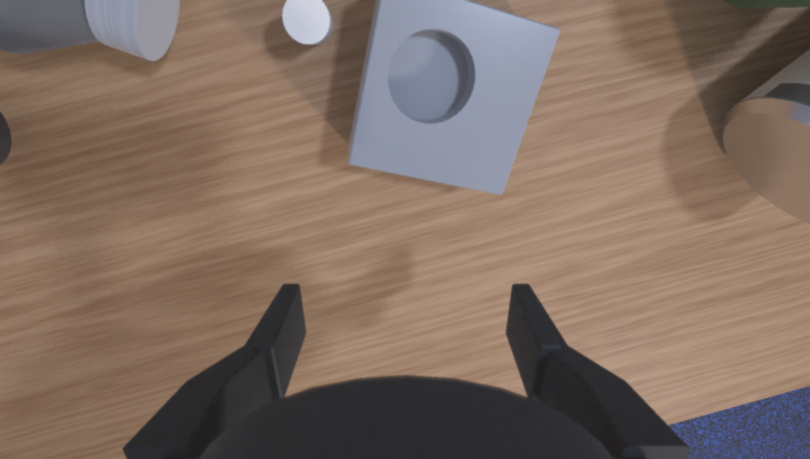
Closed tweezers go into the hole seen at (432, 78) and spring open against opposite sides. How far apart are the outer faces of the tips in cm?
3 cm

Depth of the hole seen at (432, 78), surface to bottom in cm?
1 cm

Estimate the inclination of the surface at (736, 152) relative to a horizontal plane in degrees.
90 deg

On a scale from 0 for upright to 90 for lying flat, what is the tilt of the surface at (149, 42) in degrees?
0 deg

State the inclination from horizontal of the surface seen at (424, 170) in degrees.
0 deg

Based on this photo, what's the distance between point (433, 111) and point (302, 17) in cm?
6 cm

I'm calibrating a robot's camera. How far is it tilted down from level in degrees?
64 deg

